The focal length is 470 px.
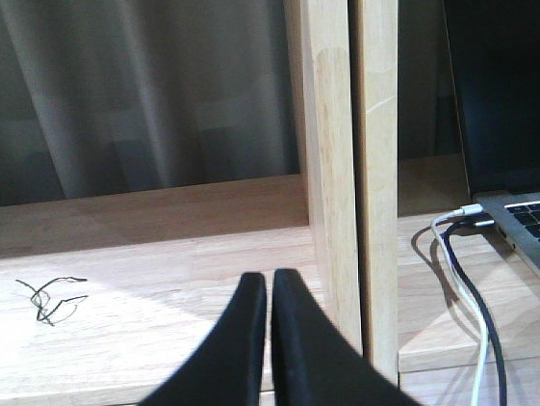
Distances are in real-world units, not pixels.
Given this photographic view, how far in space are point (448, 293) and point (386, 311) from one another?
0.086m

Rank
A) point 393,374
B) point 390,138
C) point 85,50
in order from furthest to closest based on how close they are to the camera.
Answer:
point 85,50, point 393,374, point 390,138

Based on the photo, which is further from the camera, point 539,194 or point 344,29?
point 539,194

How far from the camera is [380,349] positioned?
31.8 centimetres

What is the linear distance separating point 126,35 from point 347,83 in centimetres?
42.1

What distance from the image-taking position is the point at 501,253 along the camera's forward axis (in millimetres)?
402

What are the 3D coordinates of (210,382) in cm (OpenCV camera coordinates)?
(-0.9, 2.6, 7.2)

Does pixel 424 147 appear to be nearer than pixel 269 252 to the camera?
No

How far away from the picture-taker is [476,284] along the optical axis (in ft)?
1.220

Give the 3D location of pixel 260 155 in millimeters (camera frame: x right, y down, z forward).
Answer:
(-13, -65, 653)

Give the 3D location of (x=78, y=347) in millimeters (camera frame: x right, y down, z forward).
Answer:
(-124, 93, 314)

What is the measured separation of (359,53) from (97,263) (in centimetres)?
32.8

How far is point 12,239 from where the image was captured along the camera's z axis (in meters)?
0.515

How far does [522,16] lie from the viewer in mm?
452

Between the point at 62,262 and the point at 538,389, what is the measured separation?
34.4 centimetres

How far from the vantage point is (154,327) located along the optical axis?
367 millimetres

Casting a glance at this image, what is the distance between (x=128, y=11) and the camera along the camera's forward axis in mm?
559

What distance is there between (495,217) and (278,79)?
1.027 ft

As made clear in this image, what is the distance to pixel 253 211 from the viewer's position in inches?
20.16

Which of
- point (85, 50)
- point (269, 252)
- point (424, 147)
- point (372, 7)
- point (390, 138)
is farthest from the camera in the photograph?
point (424, 147)

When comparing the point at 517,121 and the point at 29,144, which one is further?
the point at 29,144

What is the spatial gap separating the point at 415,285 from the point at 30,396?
0.271 meters

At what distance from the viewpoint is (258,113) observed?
62.7 cm
